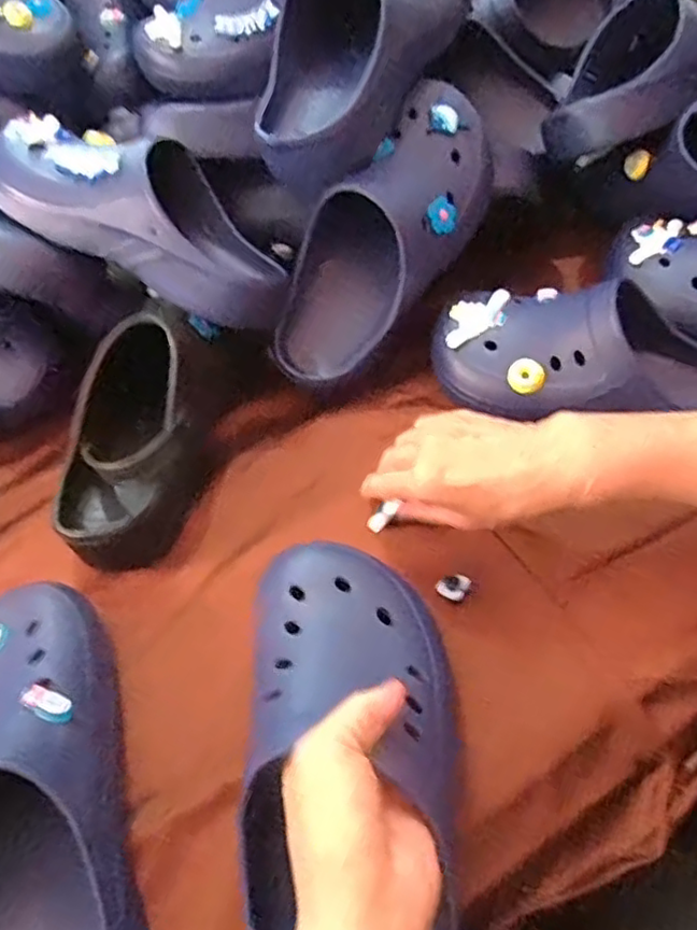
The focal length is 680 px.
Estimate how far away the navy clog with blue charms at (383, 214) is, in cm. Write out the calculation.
Opposite edges: (481, 119), (277, 361)
Actual size ≈ 24.7 cm
Size in pixels = √((481 - 277)² + (361 - 119)²) = 317 px
Distance = focal length · actual size / size in pixels = 680 · 24.7 / 317 = 53.0 cm
